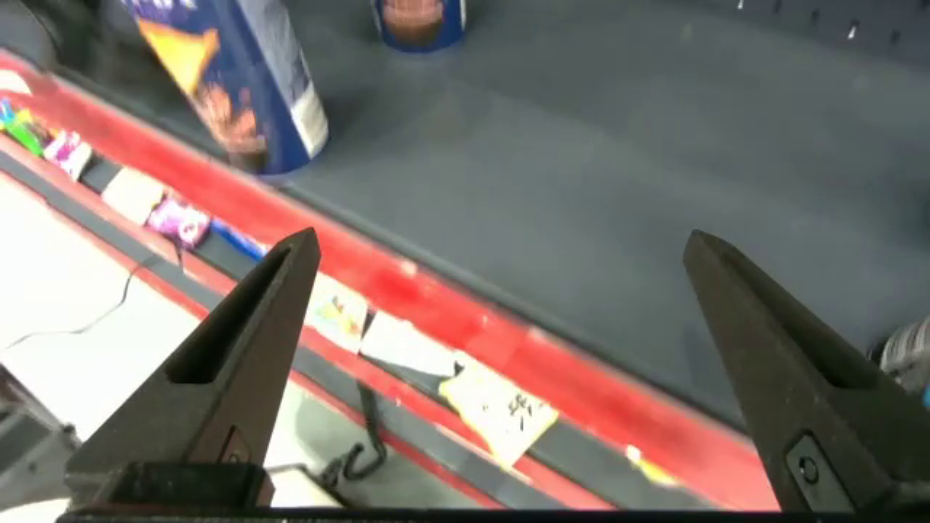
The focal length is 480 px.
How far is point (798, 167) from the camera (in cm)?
27.9
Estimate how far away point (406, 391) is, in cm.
65.2
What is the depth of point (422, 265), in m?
0.251
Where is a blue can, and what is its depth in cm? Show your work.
Position in the image: (422, 23)
Endpoints: (378, 26), (464, 26)
Size in pixels = 464 − 378 = 86 px
True size ≈ 5.9 cm
Depth = focal length × true size / size in pixels = 480 × 5.9 / 86 = 32.9 cm
